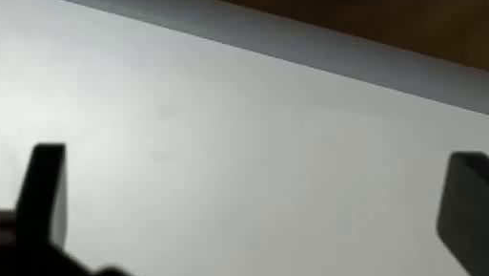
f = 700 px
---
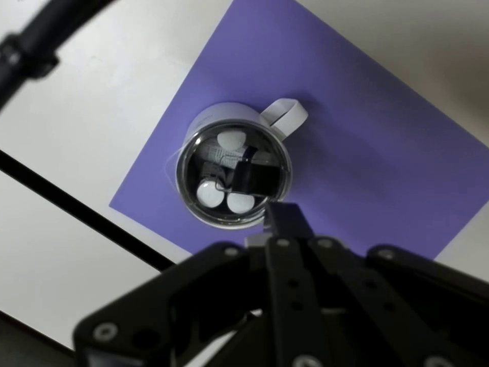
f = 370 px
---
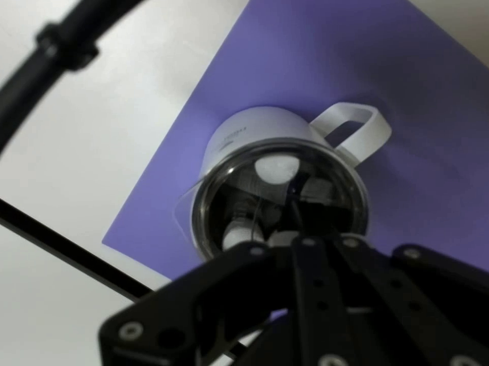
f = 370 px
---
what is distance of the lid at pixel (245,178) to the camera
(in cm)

18.2

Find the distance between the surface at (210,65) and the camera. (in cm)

24.3

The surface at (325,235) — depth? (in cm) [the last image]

13.7

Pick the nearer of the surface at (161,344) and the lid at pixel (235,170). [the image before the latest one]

surface at (161,344)

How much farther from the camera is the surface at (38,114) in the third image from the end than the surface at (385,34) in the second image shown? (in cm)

28.0

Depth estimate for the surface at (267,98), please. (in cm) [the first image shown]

62.5

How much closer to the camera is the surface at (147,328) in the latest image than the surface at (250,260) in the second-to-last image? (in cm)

4.0

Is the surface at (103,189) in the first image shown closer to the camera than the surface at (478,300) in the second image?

No

